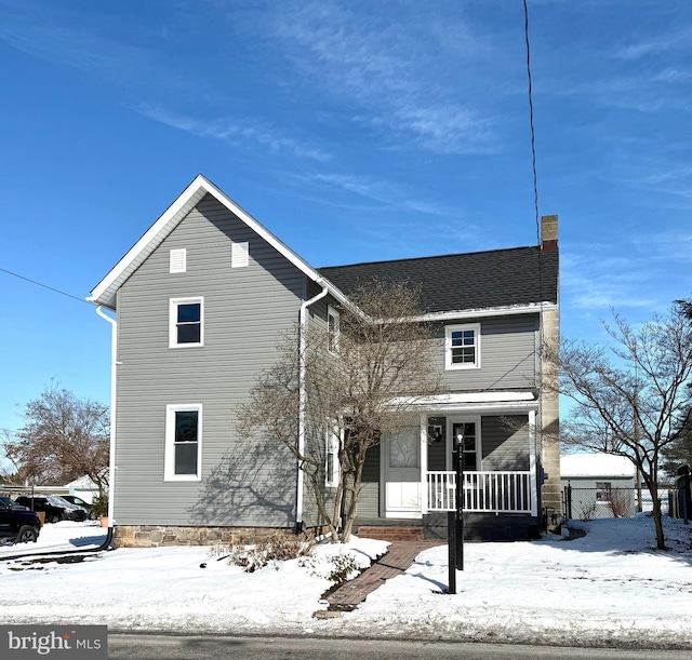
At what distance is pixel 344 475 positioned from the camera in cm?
1731

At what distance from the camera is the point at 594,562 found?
14883 mm

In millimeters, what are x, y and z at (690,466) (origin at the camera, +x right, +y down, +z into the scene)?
(10700, 4233, 24891)

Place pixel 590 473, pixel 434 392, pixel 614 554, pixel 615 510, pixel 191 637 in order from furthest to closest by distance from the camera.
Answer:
pixel 590 473, pixel 615 510, pixel 434 392, pixel 614 554, pixel 191 637

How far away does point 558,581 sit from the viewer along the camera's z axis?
12672 millimetres

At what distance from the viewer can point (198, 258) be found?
65.3 ft

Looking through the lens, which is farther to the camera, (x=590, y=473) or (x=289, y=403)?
(x=590, y=473)

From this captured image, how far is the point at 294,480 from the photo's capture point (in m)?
18.2

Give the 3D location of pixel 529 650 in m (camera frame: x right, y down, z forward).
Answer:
(2.03, 3.56, 8.88)

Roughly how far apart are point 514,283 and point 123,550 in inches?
477

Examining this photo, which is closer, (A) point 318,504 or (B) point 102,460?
(A) point 318,504

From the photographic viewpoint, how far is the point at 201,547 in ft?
60.7

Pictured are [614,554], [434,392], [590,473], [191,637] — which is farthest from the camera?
[590,473]

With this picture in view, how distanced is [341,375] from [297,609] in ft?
22.8

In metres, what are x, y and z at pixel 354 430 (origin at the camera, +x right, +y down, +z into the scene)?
(0.17, 2.13, 16.98)

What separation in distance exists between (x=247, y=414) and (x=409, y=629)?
8944 mm

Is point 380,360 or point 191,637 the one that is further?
point 380,360

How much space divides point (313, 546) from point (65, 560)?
5380mm

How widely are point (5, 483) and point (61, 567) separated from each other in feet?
137

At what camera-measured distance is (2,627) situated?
982 cm

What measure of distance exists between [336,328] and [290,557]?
293 inches

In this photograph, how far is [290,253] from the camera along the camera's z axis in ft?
61.6

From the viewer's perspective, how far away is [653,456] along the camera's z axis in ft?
53.5
